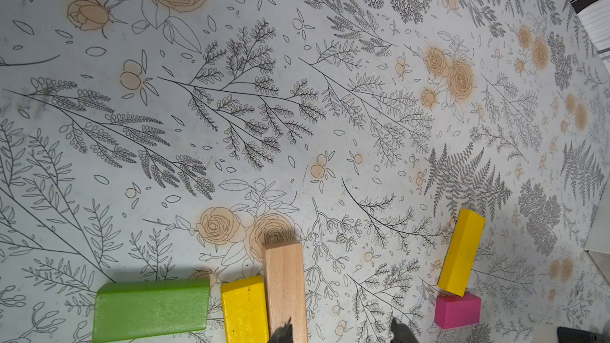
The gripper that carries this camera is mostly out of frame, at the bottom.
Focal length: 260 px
- Say how far the tool tip is from the green block at (140, 309). Answer in a sentence.
- The distance from the fingertips to the green block at (140, 309) is 14.3 centimetres.
- Which of the two, the wood block at (281, 255) or the yellow block at (471, 222), is closer to the fingers of the gripper? Answer in a sentence.
- Of the wood block at (281, 255) and the yellow block at (471, 222), the manipulator's fingertips sit nearer to the wood block.
- What side-to-side motion aligns the claw with the pink block at (456, 310)? Answer in a sentence.
- For the fingers to line up with the pink block at (456, 310), the hand should shift 13.6 centimetres to the right.
- how much further forward from the jaw tips to the pink block at (456, 310)
Answer in a sentence.
- The gripper's remaining advance to be level with the pink block at (456, 310) is 14.1 centimetres.
